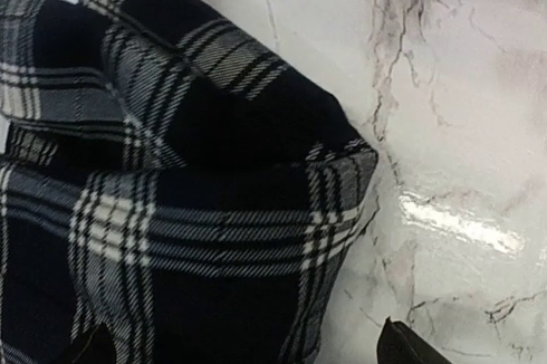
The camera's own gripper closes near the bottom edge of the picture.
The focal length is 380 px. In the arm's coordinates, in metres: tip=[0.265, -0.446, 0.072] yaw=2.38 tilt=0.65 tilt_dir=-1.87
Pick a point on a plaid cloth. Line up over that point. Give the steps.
Plaid cloth: pixel (170, 201)
Where the gripper would land: (258, 336)
Error right in the picture: about -0.022 m
Error up in the picture: about 0.041 m
Picture right, in the arm's axes = (cos(yaw), sin(yaw)) = (cos(2.38), sin(2.38)) = (-0.724, 0.690)
Picture up, in the arm's axes = (-sin(yaw), cos(yaw)) = (-0.690, -0.724)
Move = error right * picture right + error up * picture up = -0.022 * (-0.724, 0.690) + 0.041 * (-0.690, -0.724) = (-0.012, -0.045) m
Goal = tip + move = (0.265, -0.446) + (-0.012, -0.045) = (0.253, -0.491) m
Distance to move = sqrt((-0.012)^2 + (-0.045)^2) = 0.047 m
Lined up before the move (within 0.02 m)? 0.047 >= 0.02, so no
